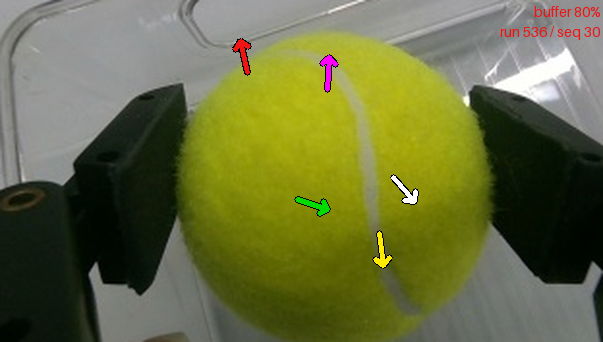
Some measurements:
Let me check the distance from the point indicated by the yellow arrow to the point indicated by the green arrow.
0.6 inches

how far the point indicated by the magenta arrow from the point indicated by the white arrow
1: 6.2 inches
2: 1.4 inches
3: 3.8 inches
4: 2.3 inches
2

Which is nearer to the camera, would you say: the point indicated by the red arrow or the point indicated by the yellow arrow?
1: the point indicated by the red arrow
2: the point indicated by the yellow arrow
2

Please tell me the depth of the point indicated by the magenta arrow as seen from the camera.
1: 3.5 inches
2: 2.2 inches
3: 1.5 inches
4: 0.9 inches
1

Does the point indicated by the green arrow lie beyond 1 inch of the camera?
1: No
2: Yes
2

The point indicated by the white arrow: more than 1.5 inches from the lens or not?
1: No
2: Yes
2

